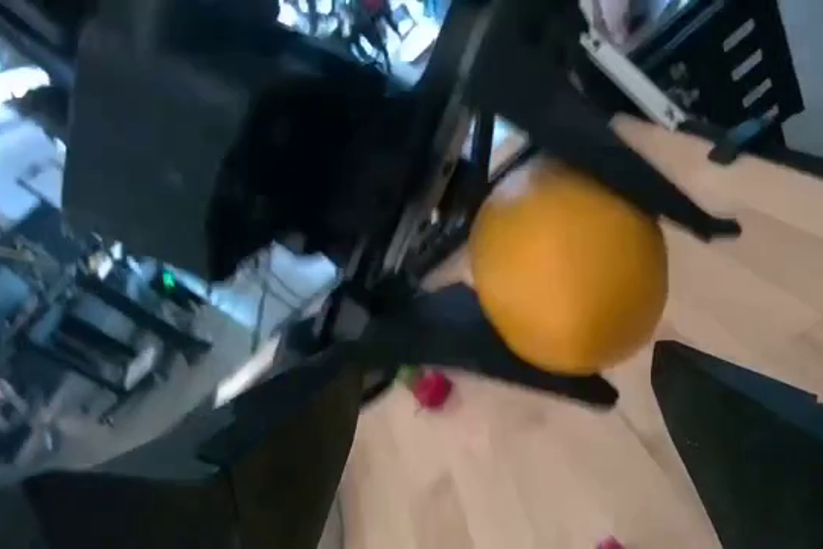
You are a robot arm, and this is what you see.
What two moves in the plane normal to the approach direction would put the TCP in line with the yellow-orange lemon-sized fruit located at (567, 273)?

1.3 centimeters right and 1.6 centimeters up

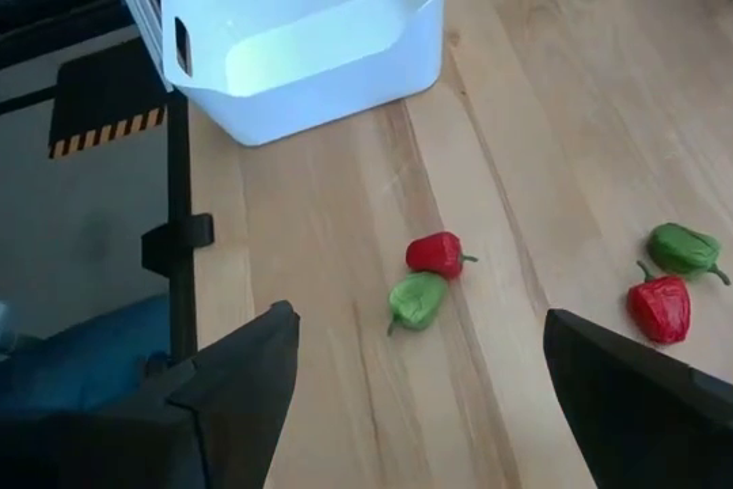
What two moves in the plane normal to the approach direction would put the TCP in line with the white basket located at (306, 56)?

8.2 centimeters left and 7.7 centimeters up

